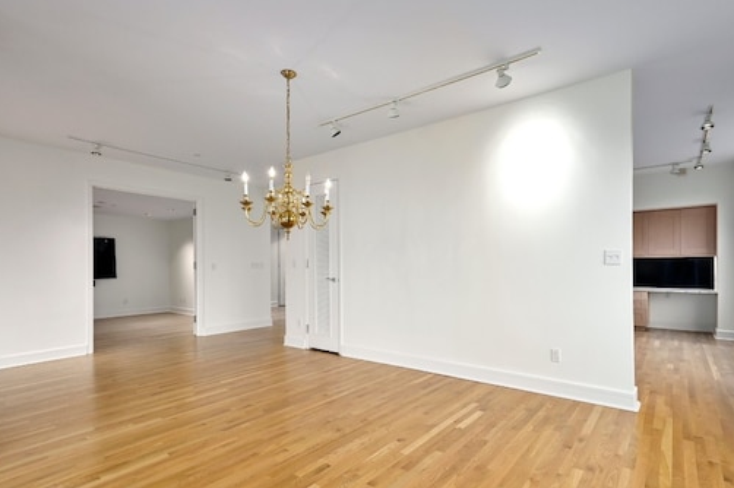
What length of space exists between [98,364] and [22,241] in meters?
1.89

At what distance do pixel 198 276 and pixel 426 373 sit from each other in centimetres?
474

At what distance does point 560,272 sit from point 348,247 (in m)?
2.80

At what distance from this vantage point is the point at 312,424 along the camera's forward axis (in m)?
2.99

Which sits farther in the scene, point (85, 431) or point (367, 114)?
point (367, 114)

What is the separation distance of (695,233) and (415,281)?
5.41 metres

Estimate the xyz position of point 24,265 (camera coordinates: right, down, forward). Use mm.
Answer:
(-4435, 292, 5291)

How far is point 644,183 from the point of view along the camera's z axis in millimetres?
6897

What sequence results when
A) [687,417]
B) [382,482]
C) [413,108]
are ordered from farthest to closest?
1. [413,108]
2. [687,417]
3. [382,482]

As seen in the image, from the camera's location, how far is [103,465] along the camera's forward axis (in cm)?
245

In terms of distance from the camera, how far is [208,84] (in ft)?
12.0

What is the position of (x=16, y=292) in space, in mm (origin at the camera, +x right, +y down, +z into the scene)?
(-4468, 644, 5205)

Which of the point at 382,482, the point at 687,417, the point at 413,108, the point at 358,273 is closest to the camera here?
the point at 382,482

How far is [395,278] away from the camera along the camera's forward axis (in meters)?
4.87

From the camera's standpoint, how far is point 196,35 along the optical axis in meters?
2.91

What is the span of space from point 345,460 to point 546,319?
232 centimetres

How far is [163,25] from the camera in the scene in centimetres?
281

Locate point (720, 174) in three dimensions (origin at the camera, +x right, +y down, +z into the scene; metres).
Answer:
(5.88, -1.15, 6.17)

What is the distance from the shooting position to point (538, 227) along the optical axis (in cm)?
370

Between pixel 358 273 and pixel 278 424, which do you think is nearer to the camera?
pixel 278 424

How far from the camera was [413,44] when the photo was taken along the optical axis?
116 inches

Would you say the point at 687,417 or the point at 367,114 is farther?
the point at 367,114

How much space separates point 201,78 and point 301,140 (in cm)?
183
